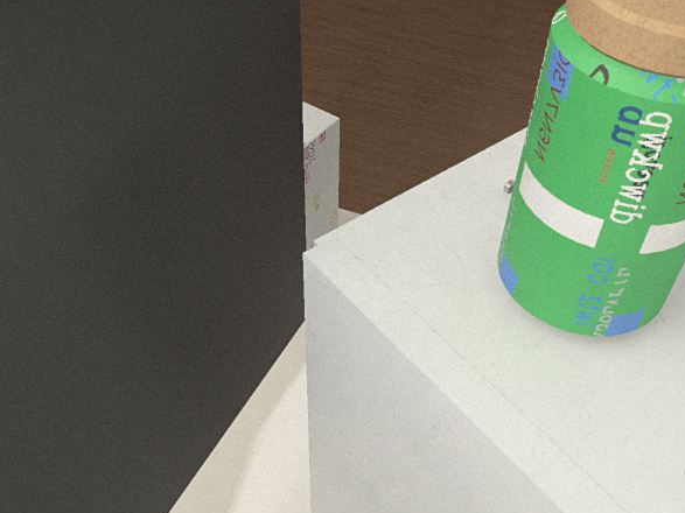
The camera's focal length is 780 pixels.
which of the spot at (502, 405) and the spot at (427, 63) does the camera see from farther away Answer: The spot at (427, 63).
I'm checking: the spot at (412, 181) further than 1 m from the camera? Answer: Yes.
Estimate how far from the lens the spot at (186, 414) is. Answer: 0.41 m.
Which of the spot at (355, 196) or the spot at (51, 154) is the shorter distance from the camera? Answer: The spot at (51, 154).
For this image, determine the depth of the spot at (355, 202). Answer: 2.21 m.
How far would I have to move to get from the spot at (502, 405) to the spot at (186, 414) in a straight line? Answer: 0.20 m.
